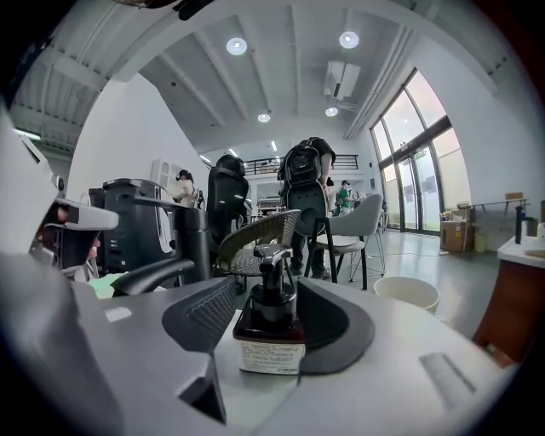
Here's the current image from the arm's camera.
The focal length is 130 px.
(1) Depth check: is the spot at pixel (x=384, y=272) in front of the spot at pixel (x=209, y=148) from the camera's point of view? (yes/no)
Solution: Yes
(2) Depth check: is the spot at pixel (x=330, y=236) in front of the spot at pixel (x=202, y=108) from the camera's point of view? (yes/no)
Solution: Yes
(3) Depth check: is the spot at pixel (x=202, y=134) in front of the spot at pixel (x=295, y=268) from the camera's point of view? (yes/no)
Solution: No
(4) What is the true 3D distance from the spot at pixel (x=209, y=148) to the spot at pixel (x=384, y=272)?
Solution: 8.34 meters
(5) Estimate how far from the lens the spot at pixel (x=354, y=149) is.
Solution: 5.15 meters
